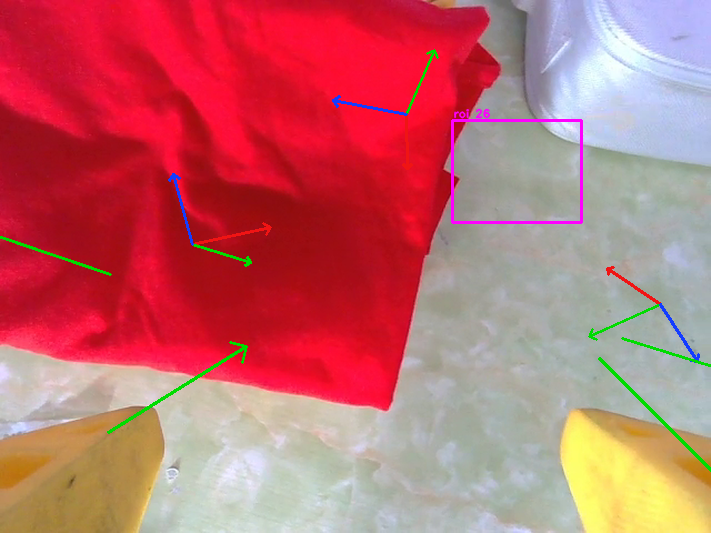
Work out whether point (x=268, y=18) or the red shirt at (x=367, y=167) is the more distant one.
red shirt at (x=367, y=167)
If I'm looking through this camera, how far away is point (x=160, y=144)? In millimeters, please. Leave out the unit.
193
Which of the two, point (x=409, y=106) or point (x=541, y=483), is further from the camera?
point (x=541, y=483)
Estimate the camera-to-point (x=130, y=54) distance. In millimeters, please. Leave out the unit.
182
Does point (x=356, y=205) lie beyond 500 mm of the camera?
No.
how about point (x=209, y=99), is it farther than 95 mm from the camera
Yes.
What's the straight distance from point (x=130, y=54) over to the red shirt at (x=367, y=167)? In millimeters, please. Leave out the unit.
113
